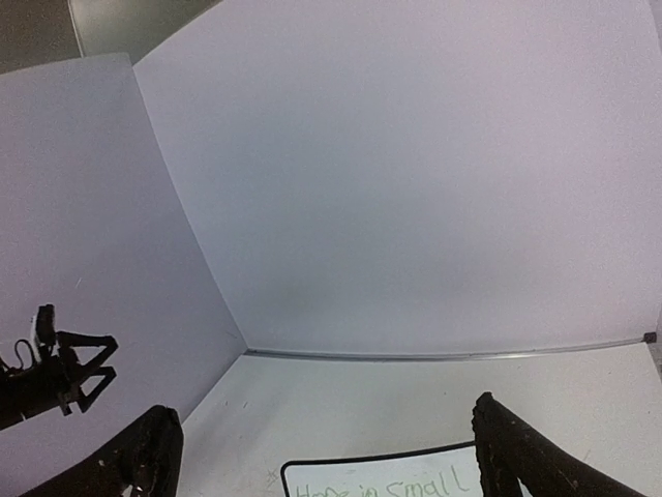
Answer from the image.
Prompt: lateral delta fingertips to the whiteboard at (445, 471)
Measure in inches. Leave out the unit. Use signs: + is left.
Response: -5.7

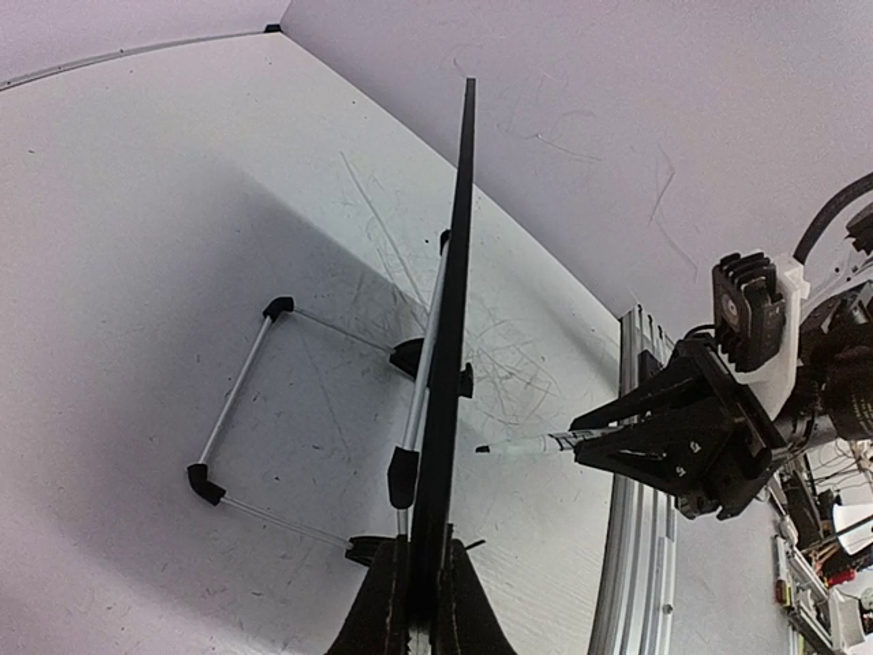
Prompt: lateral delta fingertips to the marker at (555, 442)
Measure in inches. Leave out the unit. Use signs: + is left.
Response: -2.6

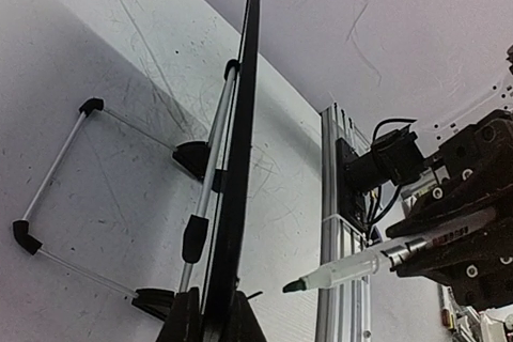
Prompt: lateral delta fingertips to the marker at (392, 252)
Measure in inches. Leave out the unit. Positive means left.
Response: -2.5

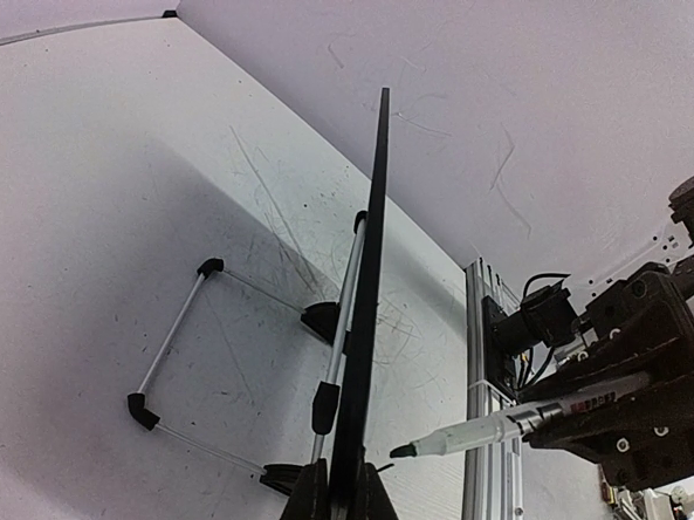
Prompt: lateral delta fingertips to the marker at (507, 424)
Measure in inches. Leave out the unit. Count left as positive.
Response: -1.9

